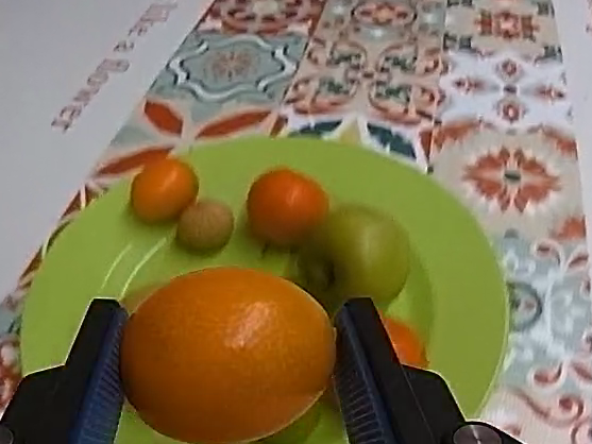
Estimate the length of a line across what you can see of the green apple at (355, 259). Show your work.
Physical size ~ 4.5 cm
Edges: (317, 226), (396, 294)
Apparent size = sqrt((396 - 317)**2 + (294 - 226)**2) = 104 px
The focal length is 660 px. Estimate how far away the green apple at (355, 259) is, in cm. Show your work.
Distance from the camera = focal length * physical size / apparent size = 660 * 4.5 / 104 = 28.6 cm
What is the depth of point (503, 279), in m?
0.272
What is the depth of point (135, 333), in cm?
10.8
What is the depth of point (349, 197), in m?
0.338
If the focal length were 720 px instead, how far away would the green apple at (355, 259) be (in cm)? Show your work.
Distance from the camera = focal length * physical size / apparent size = 720 * 4.5 / 104 = 31.2 cm
